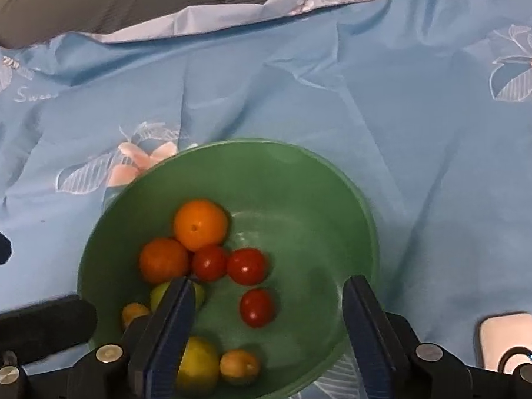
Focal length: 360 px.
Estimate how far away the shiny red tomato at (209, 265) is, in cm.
29.0
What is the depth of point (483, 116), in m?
0.390
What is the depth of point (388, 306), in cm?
26.0
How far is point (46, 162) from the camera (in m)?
0.412
